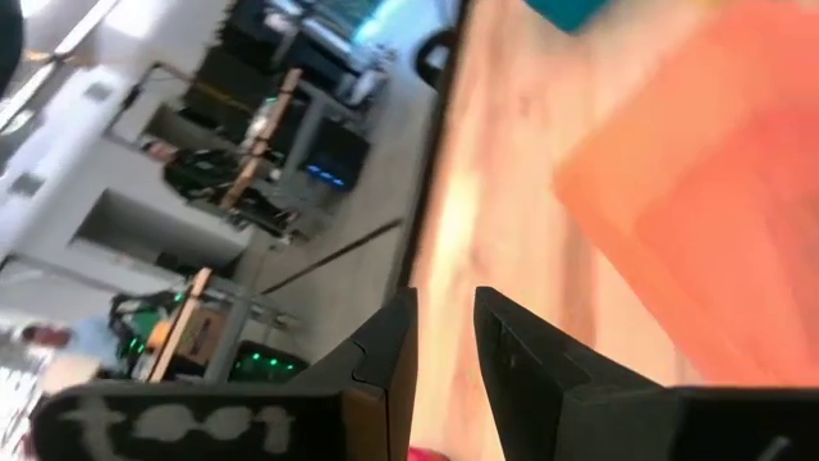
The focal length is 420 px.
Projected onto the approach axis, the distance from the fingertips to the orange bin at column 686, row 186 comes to 15.3 cm.
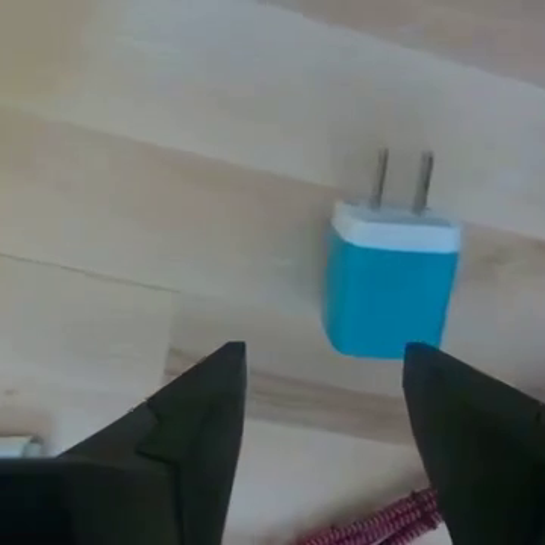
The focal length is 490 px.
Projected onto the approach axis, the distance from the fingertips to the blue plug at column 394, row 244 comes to 3.2 cm.
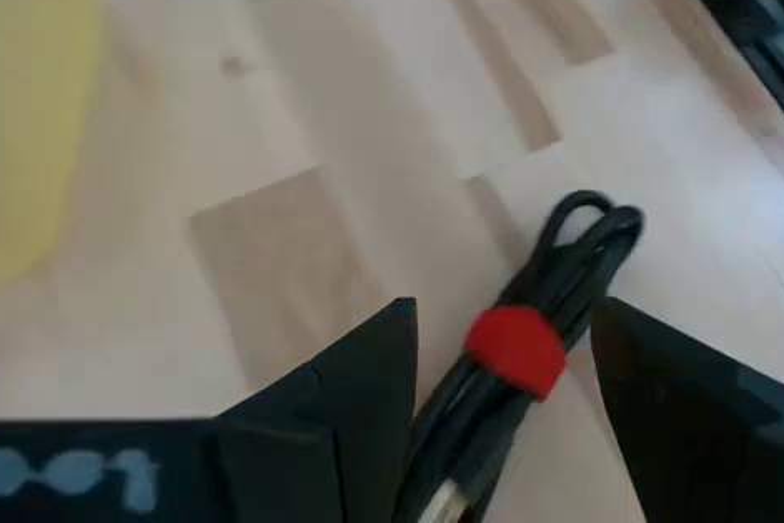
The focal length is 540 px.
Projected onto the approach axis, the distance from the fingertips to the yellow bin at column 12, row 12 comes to 10.4 cm.
